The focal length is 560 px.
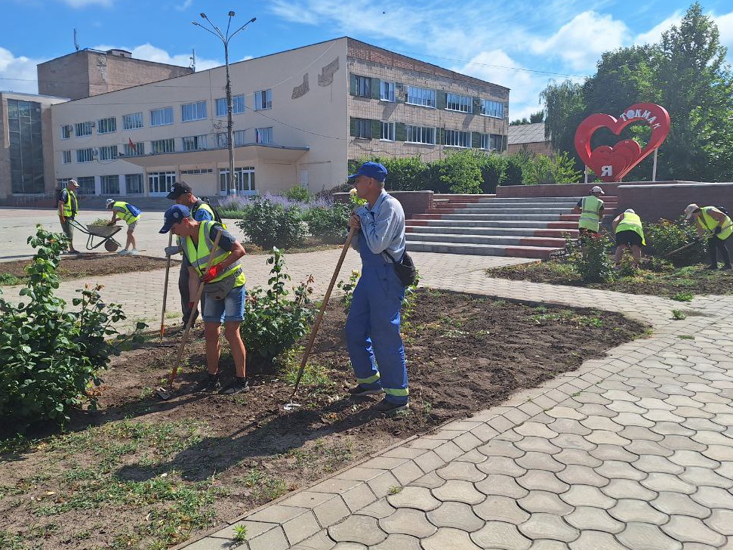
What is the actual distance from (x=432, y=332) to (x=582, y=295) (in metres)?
3.38

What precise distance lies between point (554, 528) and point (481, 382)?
1994 millimetres

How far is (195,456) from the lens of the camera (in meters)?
3.31

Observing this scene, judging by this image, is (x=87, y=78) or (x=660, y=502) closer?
(x=660, y=502)

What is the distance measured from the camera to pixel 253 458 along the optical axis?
329cm

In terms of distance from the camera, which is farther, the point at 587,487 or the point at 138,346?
the point at 138,346

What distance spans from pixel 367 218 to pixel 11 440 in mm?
2733

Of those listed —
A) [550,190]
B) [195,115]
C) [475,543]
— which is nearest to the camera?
[475,543]

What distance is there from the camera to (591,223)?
35.9ft

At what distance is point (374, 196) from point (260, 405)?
1.76m

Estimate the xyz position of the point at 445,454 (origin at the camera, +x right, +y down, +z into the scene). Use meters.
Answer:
(0.47, 1.06, 3.36)

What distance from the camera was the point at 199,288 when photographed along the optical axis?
4.21 metres

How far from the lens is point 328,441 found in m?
3.56

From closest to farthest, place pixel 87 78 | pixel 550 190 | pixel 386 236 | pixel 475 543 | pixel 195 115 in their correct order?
pixel 475 543 < pixel 386 236 < pixel 550 190 < pixel 195 115 < pixel 87 78

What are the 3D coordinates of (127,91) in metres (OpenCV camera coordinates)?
(-22.59, -17.34, 51.23)

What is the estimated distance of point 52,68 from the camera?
209 ft

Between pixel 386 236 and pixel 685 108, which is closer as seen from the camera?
pixel 386 236

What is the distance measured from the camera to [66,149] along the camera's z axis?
2334 inches

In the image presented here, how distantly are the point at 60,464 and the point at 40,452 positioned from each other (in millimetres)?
269

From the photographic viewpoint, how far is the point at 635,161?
20.1 m

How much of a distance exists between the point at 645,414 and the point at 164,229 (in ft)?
13.8

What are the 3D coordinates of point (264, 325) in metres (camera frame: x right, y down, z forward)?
(-0.88, 0.43, 4.75)

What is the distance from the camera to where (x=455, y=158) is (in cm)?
2721
